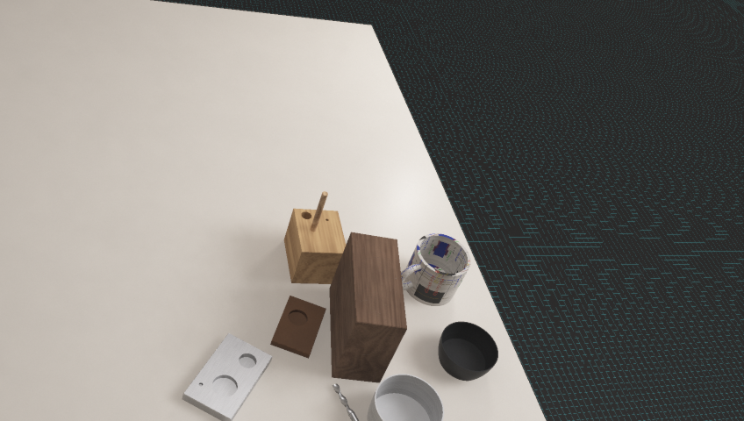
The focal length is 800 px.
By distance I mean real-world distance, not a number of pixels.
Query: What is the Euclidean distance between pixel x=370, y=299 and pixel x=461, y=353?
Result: 7.3 inches.
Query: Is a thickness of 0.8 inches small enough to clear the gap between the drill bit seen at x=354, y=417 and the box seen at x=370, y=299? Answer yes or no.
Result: No.
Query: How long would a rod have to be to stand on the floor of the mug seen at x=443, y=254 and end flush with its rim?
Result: 2.2 inches.
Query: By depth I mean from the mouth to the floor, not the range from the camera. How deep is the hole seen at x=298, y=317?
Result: 0.2 inches.
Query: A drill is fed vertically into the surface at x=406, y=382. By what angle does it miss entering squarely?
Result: 88 deg.
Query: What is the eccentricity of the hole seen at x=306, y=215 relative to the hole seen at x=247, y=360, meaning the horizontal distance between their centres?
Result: 8.2 inches.
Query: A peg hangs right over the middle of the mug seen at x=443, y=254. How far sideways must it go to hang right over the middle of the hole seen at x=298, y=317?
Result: 8.1 inches.
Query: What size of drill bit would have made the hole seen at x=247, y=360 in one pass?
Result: 0.8 inches.
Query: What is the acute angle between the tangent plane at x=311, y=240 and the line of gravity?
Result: 90 deg.
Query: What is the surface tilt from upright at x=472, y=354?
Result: 90 deg.
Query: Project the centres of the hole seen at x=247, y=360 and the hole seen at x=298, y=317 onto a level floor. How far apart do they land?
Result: 3.7 inches.
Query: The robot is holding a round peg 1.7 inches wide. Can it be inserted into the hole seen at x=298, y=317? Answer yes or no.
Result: No.
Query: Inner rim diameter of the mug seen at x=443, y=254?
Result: 2.6 inches.
